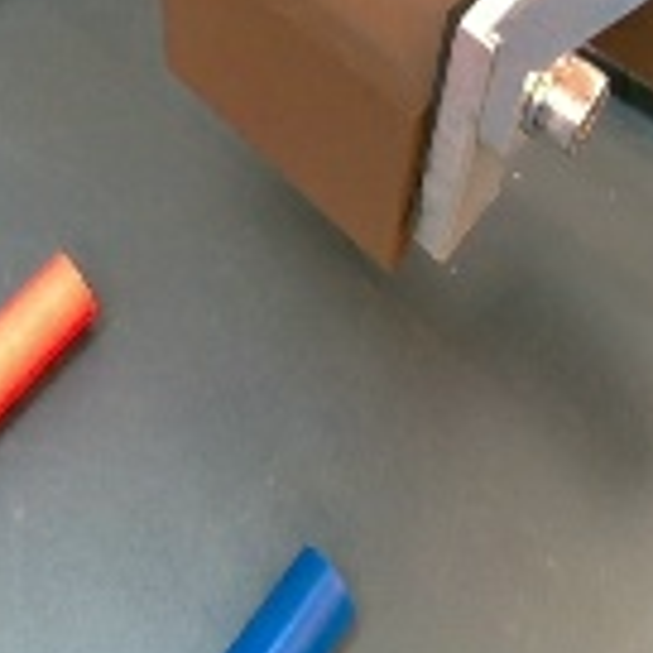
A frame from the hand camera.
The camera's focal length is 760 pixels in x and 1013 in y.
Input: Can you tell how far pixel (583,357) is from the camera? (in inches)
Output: Estimated at 7.7 inches.
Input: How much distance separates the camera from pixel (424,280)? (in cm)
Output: Approximately 20.4 centimeters.
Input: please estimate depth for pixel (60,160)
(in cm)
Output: The camera is 21.9 centimeters from pixel (60,160).
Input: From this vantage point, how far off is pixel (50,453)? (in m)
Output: 0.180 meters, roughly.
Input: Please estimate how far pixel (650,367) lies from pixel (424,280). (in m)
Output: Roughly 0.057 meters in a straight line.
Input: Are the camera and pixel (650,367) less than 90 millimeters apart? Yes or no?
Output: no
